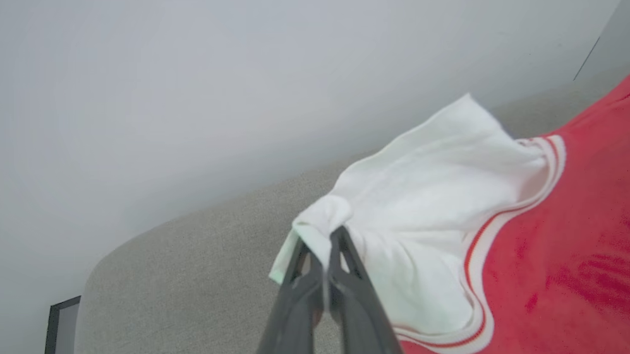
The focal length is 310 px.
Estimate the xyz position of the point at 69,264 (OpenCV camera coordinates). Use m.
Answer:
(-0.476, 0.170, 0.597)

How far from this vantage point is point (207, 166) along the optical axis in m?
0.513

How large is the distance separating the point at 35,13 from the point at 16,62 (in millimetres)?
63

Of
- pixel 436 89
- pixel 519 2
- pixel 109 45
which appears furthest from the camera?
pixel 436 89

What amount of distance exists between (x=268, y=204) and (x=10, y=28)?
1.094ft

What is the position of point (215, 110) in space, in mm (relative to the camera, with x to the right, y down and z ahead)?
(-139, -93, 439)

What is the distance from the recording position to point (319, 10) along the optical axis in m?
0.373

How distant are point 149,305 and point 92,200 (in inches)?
8.97

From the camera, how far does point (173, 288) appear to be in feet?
1.268

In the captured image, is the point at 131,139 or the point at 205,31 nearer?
the point at 205,31

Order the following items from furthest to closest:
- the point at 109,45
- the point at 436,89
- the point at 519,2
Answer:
the point at 436,89, the point at 519,2, the point at 109,45

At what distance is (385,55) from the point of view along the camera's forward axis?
0.445 m

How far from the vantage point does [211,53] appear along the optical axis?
0.379 meters

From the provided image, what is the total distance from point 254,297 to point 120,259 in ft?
0.705

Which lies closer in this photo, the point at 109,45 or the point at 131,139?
the point at 109,45

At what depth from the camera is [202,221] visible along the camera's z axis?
0.447 metres

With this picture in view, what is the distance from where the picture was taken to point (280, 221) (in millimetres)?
423

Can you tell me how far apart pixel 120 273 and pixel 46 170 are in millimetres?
181

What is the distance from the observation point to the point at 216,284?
38.0 cm

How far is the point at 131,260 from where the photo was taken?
1.400 ft

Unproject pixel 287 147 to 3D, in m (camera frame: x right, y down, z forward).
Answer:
(-0.046, -0.049, 0.530)

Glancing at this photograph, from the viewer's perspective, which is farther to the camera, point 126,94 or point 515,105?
point 515,105

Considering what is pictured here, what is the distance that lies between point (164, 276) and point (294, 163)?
0.889 ft
